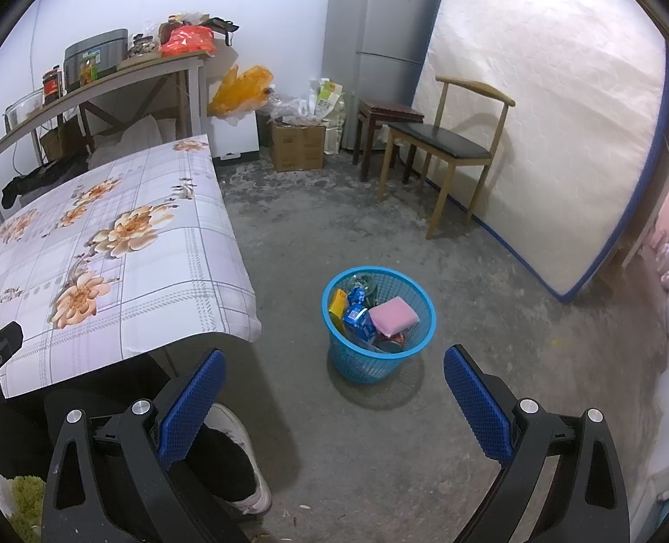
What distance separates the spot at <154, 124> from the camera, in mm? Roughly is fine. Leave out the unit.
1051
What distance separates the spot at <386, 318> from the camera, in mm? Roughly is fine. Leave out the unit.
580
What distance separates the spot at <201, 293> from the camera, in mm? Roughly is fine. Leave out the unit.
223
